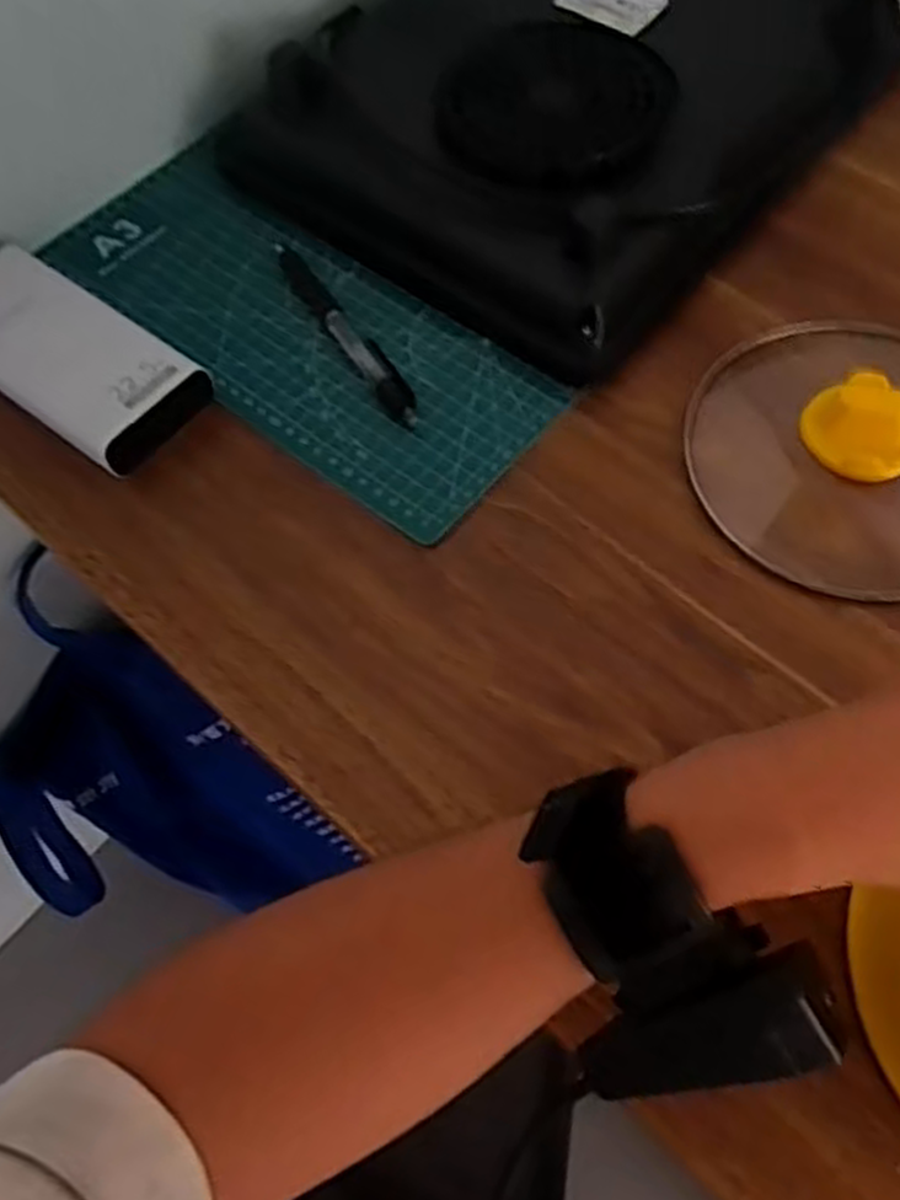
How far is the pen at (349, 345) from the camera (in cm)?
50.3
